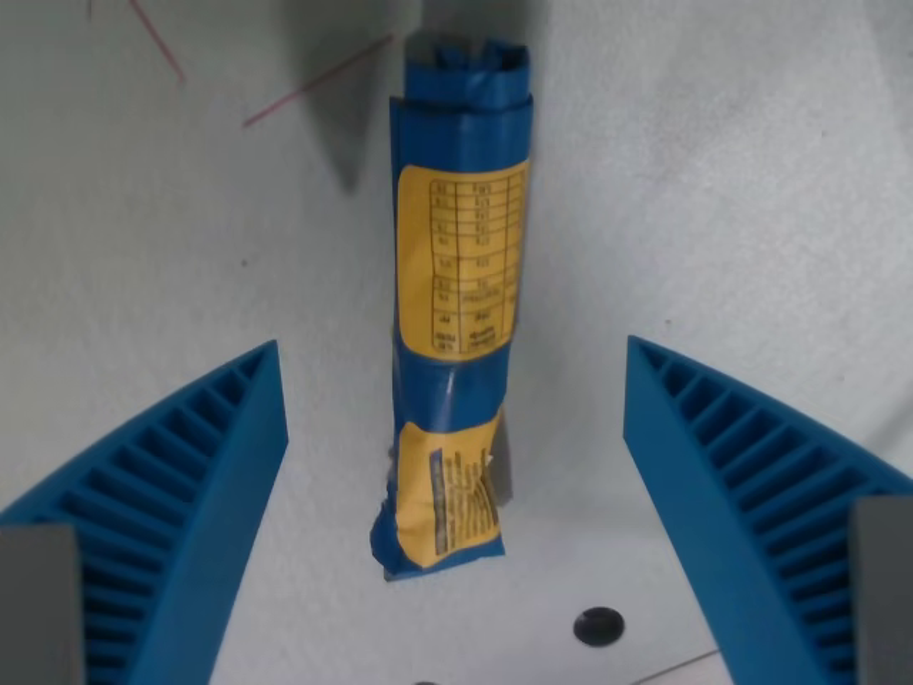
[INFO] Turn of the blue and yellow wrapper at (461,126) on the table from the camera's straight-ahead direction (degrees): 4°
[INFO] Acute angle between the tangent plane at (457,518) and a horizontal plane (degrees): 17°
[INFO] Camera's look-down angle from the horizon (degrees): 64°
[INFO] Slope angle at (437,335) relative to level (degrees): 21°
